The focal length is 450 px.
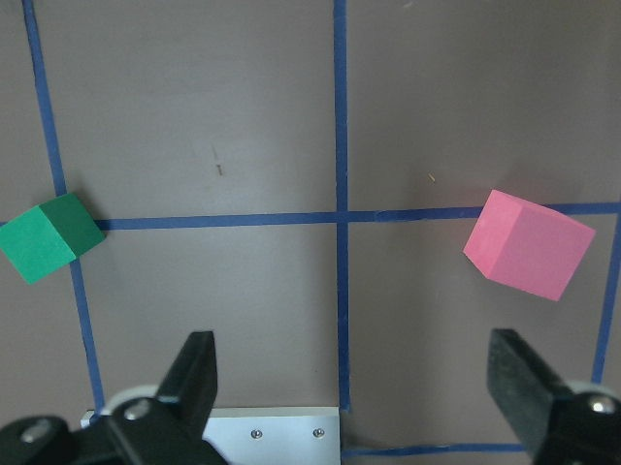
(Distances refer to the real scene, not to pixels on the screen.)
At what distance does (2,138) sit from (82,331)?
182mm

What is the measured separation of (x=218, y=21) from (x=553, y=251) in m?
0.301

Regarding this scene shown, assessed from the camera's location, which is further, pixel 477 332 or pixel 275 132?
pixel 477 332

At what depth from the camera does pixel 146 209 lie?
0.387 meters

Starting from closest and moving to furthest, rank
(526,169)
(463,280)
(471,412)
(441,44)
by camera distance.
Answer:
(441,44) → (526,169) → (463,280) → (471,412)

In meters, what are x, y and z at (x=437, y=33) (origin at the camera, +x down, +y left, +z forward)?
(-0.151, -0.091, 0.345)

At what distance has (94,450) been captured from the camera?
9.5 centimetres

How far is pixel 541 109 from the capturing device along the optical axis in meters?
0.360

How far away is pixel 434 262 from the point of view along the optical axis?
396mm

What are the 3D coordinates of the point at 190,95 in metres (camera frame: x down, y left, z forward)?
(-0.108, 0.102, 0.361)

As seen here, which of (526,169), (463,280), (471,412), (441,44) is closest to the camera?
(441,44)

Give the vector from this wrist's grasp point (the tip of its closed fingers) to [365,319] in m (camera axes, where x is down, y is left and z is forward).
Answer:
(0.041, -0.031, 0.254)

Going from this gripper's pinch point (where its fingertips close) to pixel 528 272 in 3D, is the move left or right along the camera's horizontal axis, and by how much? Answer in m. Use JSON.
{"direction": "right", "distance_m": 0.142}

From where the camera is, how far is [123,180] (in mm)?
381

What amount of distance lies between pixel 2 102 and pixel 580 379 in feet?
1.846

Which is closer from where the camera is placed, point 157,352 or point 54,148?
point 54,148

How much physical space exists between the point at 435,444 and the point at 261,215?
0.939ft

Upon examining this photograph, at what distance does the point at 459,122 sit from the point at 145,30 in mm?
256

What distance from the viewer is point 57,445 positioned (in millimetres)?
91

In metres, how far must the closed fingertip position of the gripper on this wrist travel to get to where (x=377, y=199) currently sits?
0.235

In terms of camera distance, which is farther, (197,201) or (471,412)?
(471,412)

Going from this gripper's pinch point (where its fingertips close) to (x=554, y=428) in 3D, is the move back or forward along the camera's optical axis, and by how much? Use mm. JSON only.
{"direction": "back", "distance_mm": 56}

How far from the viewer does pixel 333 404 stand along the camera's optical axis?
439 mm

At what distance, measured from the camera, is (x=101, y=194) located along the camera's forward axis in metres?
0.384

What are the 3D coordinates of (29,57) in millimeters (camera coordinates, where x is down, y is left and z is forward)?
(-137, 227, 355)

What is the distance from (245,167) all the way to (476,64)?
0.657 ft

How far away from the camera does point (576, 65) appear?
350 millimetres
